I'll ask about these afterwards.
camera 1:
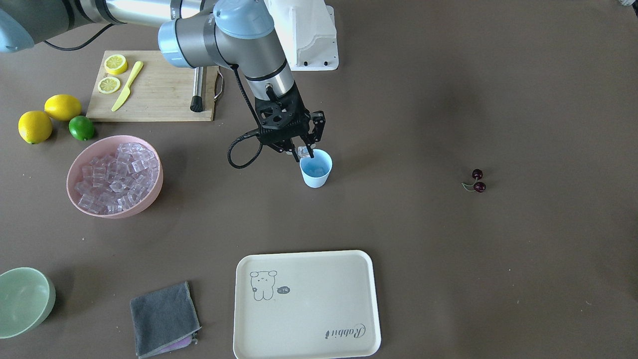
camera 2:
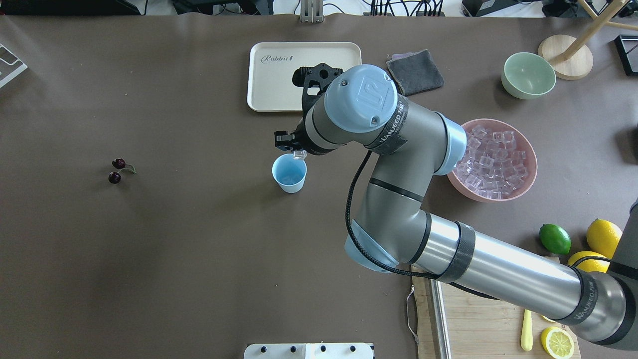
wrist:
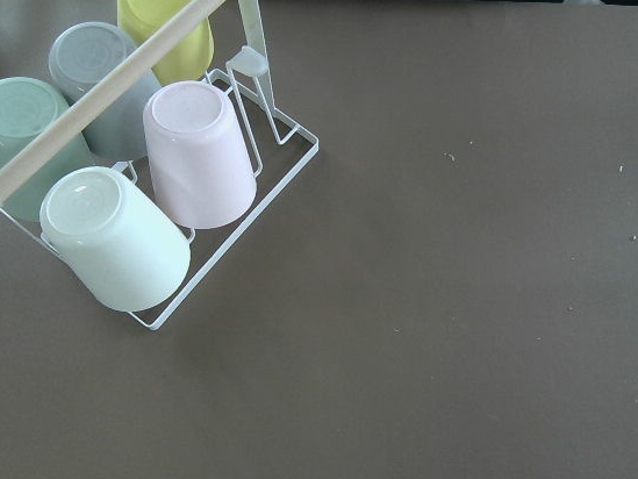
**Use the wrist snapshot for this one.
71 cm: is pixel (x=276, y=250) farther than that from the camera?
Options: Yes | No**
No

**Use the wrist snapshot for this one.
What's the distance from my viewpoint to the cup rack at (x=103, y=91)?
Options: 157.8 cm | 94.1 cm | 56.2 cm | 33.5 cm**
33.5 cm

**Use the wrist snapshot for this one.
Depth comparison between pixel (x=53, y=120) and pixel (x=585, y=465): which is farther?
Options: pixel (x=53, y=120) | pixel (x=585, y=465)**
pixel (x=585, y=465)

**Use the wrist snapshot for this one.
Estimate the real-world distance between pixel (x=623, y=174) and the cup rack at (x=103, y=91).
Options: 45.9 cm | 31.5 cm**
45.9 cm

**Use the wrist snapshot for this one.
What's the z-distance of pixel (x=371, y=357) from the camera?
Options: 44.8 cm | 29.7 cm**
44.8 cm

